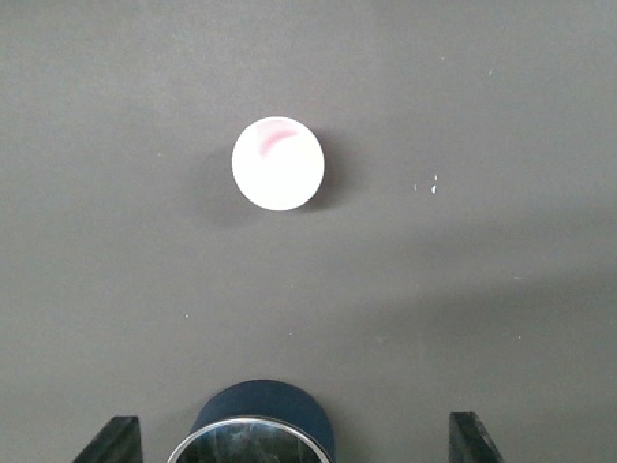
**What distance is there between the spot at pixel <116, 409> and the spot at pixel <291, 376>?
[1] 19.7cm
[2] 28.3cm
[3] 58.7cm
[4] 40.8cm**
1

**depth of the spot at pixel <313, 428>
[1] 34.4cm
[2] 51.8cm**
2

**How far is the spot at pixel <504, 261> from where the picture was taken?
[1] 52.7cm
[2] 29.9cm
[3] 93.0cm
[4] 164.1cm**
1

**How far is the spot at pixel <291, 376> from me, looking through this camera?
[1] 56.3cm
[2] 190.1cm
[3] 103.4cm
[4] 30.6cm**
1

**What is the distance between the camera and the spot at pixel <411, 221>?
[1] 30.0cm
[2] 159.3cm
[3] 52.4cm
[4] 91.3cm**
3

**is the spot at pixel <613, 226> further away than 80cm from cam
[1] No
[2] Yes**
1

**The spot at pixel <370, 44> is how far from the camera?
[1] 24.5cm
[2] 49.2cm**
2

